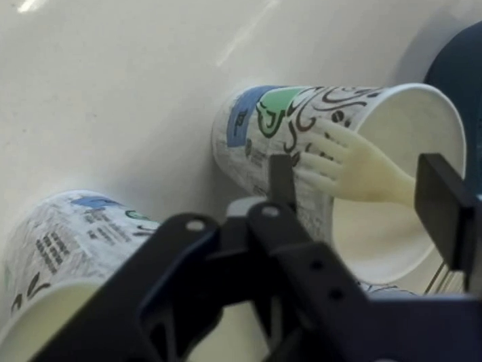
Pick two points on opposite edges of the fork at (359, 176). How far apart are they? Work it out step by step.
Real size ≈ 2.2 cm
Endpoints: (349, 199), (374, 144)
Size in the image = √((374 − 349)² + (199 − 144)²) = 60 px
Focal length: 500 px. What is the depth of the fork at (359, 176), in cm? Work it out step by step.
Depth = focal length × real size / size in the image = 500 × 2.2 / 60 = 18.3 cm
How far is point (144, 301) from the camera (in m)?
0.093
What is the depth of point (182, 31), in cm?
25.9
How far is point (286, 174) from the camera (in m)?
0.149
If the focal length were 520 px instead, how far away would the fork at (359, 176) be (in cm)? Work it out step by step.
Depth = focal length × real size / size in the image = 520 × 2.2 / 60 = 19.1 cm
